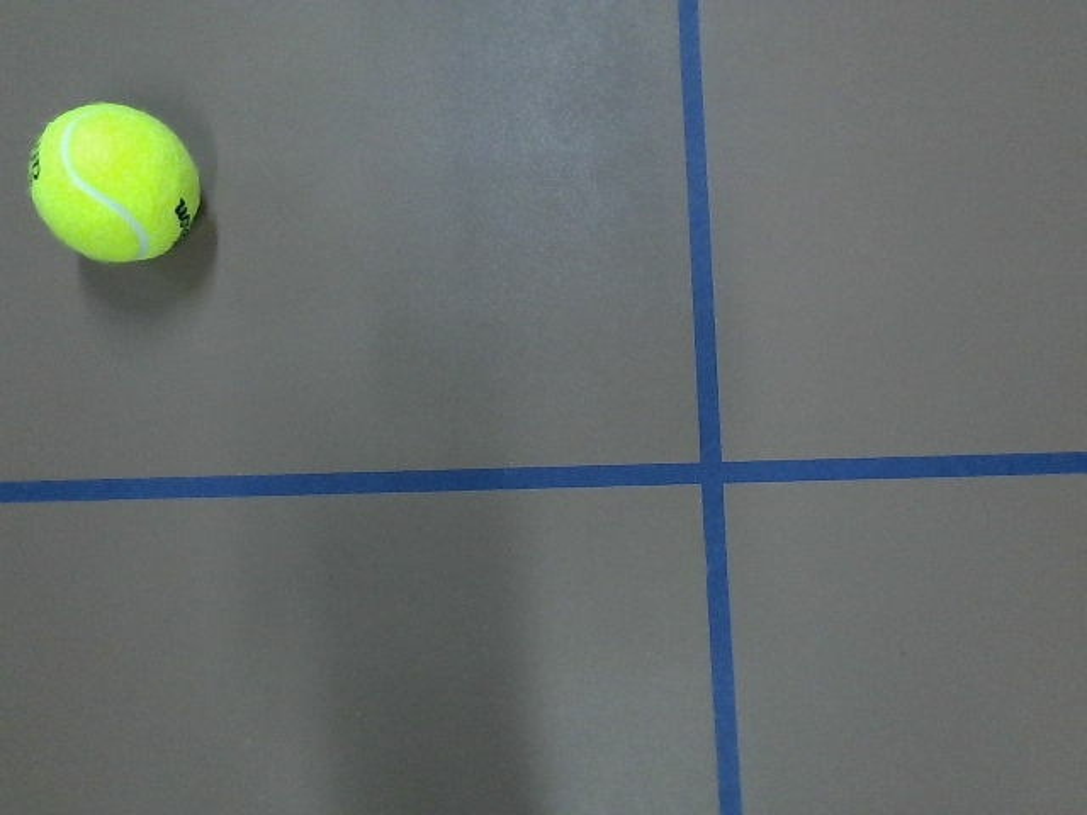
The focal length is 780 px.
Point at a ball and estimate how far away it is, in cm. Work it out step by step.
Pixel: (114, 179)
Opposite edges: (114, 104), (114, 260)
Size in pixels = 260 − 104 = 156 px
True size ≈ 6.6 cm
Depth = focal length × true size / size in pixels = 780 × 6.6 / 156 = 33.0 cm
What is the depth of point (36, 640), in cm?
36.8
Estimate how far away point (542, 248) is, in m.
0.380
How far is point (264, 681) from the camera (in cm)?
36.4
